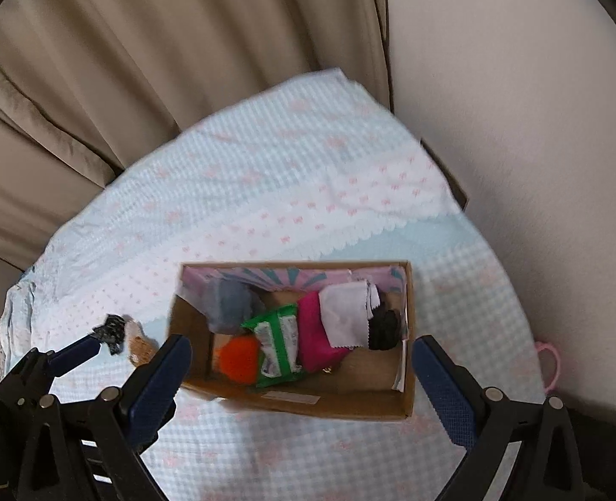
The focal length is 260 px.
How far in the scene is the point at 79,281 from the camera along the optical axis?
0.569m

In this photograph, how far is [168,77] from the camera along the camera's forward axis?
0.567 m

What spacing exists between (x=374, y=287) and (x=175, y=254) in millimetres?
402

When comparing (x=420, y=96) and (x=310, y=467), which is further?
(x=420, y=96)

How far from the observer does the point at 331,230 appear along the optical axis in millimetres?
419

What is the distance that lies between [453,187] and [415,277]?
400 mm

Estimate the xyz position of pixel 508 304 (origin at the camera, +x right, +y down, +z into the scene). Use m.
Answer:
(0.300, 0.075, 0.300)

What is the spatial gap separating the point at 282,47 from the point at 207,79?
24.1 cm

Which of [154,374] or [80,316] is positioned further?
[80,316]

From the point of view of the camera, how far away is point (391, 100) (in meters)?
0.747

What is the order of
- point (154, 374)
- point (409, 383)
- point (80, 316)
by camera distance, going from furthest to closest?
point (80, 316) > point (409, 383) > point (154, 374)

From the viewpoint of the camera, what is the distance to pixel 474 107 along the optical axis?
1.278 feet

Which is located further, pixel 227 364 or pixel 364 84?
pixel 364 84

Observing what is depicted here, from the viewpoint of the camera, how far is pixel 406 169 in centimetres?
43.6

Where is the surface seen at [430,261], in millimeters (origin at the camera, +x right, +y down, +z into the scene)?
(182, 14, 359)

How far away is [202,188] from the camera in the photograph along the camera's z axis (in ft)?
1.795

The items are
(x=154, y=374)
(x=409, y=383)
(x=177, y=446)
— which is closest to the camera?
(x=154, y=374)

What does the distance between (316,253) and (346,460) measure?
0.310 metres

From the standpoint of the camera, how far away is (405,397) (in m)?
0.212

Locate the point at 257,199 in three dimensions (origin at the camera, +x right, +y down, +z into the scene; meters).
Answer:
(-0.096, -0.100, 0.494)

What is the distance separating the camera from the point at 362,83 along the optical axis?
0.737 m

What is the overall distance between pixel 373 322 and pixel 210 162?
0.504 metres

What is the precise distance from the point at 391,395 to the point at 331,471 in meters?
0.137
